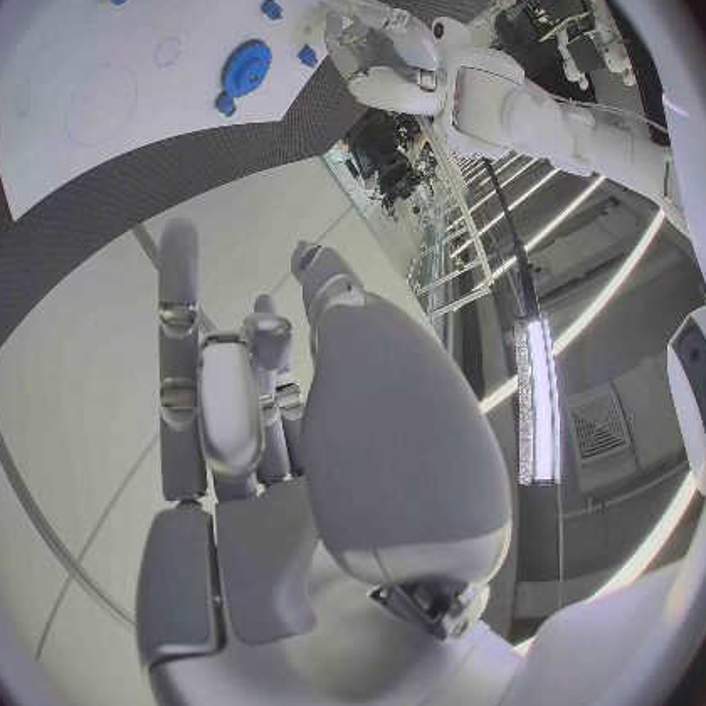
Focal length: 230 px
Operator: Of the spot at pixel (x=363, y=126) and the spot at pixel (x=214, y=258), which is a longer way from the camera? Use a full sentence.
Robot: Between the spot at pixel (x=363, y=126) and the spot at pixel (x=214, y=258), the object deeper in the scene is the spot at pixel (x=363, y=126).
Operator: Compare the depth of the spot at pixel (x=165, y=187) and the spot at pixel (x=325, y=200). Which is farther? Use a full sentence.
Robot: Looking at the spot at pixel (x=165, y=187) and the spot at pixel (x=325, y=200), the one further back is the spot at pixel (x=325, y=200).
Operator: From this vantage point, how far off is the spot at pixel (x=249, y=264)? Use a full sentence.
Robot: Judging by eye, the spot at pixel (x=249, y=264) is 114.3 cm from the camera.
